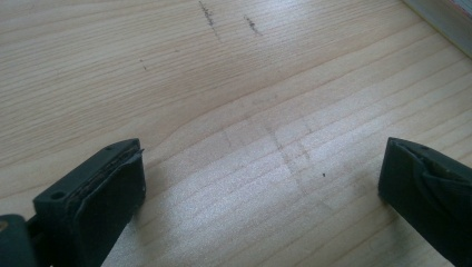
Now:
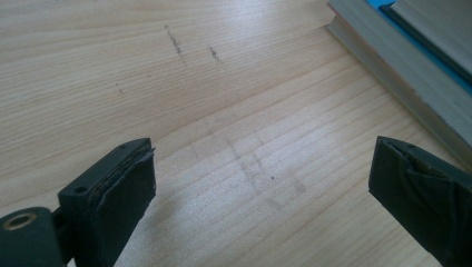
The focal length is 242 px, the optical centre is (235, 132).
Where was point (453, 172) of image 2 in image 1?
on the gripper
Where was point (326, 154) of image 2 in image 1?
hidden
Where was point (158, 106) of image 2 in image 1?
[186, 85]
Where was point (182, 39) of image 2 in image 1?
[214, 9]
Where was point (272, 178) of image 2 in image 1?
[323, 175]
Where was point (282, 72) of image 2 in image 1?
[335, 46]
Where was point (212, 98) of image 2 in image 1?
[249, 76]
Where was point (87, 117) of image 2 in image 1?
[108, 97]
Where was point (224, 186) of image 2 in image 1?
[262, 182]
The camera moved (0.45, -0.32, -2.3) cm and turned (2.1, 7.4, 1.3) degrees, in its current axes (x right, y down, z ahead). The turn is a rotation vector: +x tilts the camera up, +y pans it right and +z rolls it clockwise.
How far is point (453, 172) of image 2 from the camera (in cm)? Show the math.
In image 1: it moves with the camera, so can't triangulate
Depth by eye ≈ 6.4 cm
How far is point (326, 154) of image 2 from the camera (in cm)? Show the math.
In image 1: hidden, so can't triangulate
Depth by eye ≈ 13.5 cm
